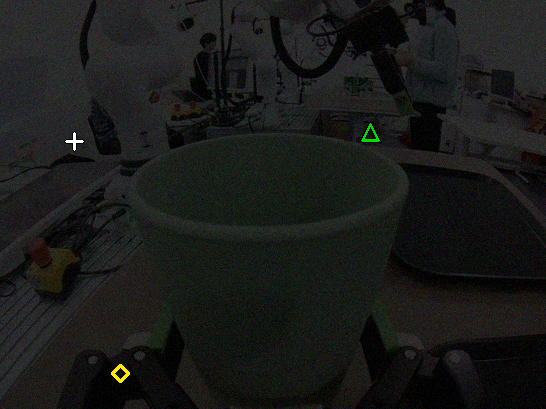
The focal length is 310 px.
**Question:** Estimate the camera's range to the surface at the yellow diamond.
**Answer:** 8.1 centimetres

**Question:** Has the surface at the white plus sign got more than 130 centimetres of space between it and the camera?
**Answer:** yep

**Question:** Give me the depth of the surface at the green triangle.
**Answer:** 326.7 centimetres

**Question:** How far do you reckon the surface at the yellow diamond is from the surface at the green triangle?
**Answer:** 351.1 centimetres

